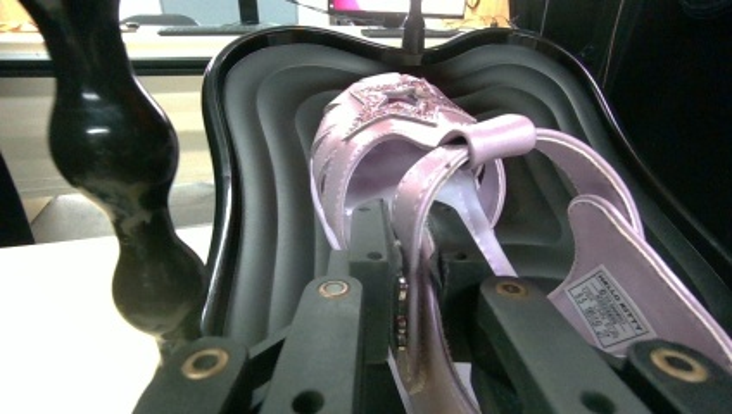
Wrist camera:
Point (76, 383) closer than 20 cm to the lens? Reply YES or NO. -> NO
Point (359, 23) closer than 82 cm to the lens? Reply YES or NO. -> NO
Point (214, 368) closer than 3 cm to the lens? Reply YES or NO. -> NO
Point (549, 52) closer than 17 cm to the lens? Reply YES or NO. -> NO
Point (118, 356) closer than 70 cm to the lens? Reply YES or NO. -> YES
Point (19, 363) closer than 20 cm to the lens? Reply YES or NO. -> NO
Along the viewing direction, how far away is point (195, 54)? -> 102.0 cm
